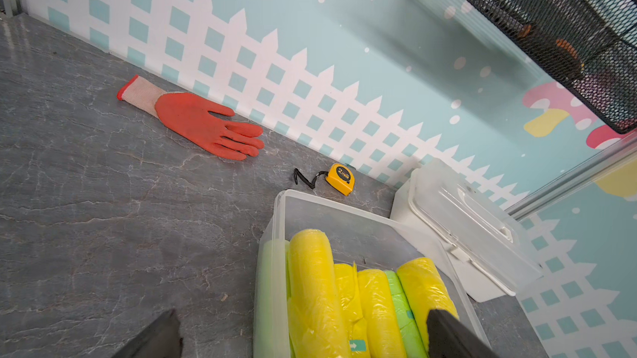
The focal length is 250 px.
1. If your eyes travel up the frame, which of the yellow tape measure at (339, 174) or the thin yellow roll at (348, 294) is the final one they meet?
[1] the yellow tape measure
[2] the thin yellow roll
[1] the yellow tape measure
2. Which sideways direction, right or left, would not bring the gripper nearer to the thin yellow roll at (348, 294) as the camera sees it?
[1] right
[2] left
[2] left
